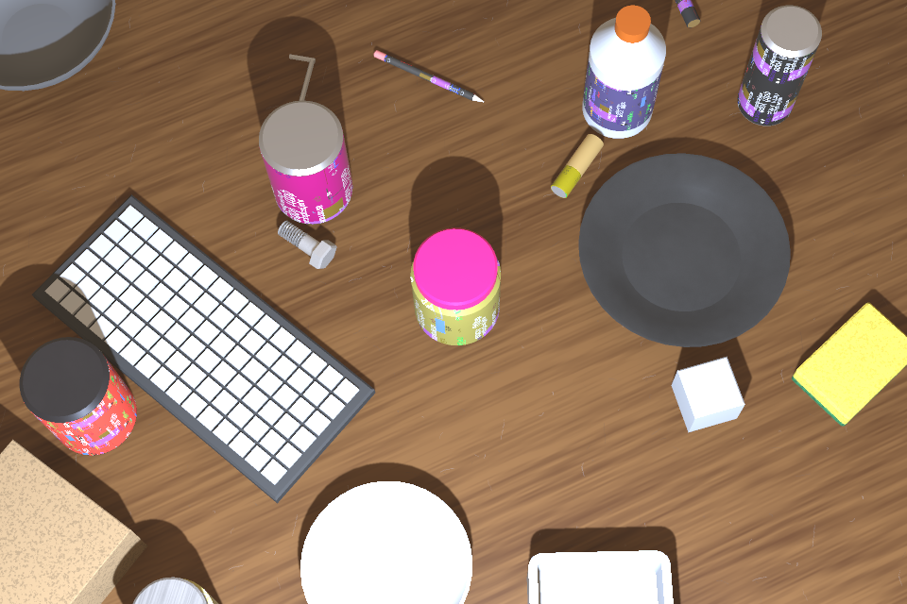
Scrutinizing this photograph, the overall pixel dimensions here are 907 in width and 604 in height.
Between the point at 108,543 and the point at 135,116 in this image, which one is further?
the point at 135,116

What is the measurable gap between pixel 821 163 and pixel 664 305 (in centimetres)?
21.2

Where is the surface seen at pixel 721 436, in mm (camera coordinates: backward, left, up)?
(-1267, -235, -118)

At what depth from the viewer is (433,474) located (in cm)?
125.9

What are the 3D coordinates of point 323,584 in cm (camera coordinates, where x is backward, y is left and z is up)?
(-121.1, 10.9, -23.8)

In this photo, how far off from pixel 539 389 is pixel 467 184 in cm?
21.2

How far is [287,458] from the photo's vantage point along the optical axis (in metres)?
1.25

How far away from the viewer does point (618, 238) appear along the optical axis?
1330 millimetres

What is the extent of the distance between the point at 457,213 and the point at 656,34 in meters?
0.24

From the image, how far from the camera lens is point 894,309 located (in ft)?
4.29

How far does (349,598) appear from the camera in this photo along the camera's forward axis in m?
1.22

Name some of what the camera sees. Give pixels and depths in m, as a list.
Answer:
- hex key (308, 73): 1.401 m
- sponge (853, 364): 1.263 m

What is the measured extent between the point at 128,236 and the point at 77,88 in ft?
0.59

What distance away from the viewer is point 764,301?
1290 mm

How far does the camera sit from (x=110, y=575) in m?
1.20

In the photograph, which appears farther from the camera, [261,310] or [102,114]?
[102,114]

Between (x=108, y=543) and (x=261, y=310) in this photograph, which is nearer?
(x=108, y=543)

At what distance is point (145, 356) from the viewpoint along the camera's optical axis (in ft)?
4.22
